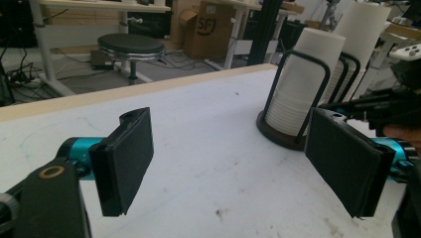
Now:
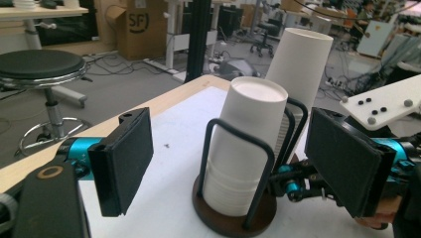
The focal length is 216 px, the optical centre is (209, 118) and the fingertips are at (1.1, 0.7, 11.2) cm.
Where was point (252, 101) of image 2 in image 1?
[320, 36]
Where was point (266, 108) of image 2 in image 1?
[329, 41]
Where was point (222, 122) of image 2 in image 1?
[295, 51]
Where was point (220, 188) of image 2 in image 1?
[283, 108]
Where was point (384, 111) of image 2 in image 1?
out of view
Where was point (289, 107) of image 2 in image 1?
[346, 59]
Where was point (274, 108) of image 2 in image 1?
[335, 42]
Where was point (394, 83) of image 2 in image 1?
out of view
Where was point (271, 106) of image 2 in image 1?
[333, 40]
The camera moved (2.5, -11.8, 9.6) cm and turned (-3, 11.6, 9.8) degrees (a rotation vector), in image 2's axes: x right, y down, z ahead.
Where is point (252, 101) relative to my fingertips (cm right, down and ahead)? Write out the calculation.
Match in image 1: (320, 36)
Lens distortion: small
Without the rotation = (320, 36) rotated by (3, -11.6, -9.8) degrees = (256, 16)
Shift in y = 16 - 101 = -85 px
Pixels from centre = 16 - 118 = -102 px
Depth = (focal length * move down - pixels from centre * move ahead) / shift = (216 * (-11.8) - (-102) * 9.6) / (-85) = (-2548.8 - (-979.2)) / (-85) = -1569.6 / (-85) = 18.5 cm
Right of the camera = (x - centre x) * depth / focal length = (252 - 209) * 18.5 / 216 = 3.7 cm
Down from the camera = (y - centre y) * depth / focal length = (101 - 118) * 18.5 / 216 = -1.5 cm
Offset = (right, down, depth) - fingertips = (3.7, -1.5, 18.5) - (1.1, 0.7, 11.2) = (2.6, -2.2, 7.3) cm
Between the fingers? no
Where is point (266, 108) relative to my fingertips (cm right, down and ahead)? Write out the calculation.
Match in image 1: (329, 41)
Lens distortion: small
Without the rotation = (329, 41) rotated by (3, -11.6, -9.8) degrees = (265, 20)
Shift in y = 20 - 108 = -88 px
Pixels from centre = 20 - 118 = -98 px
Depth = (focal length * move down - pixels from centre * move ahead) / shift = (216 * (-11.8) - (-98) * 9.6) / (-88) = (-2548.8 - (-940.8)) / (-88) = -1608 / (-88) = 18.3 cm
Right of the camera = (x - centre x) * depth / focal length = (266 - 209) * 18.3 / 216 = 4.8 cm
Down from the camera = (y - centre y) * depth / focal length = (108 - 118) * 18.3 / 216 = -0.8 cm
Offset = (right, down, depth) - fingertips = (4.8, -0.8, 18.3) - (1.1, 0.7, 11.2) = (3.7, -1.5, 7.1) cm
Between the fingers? no
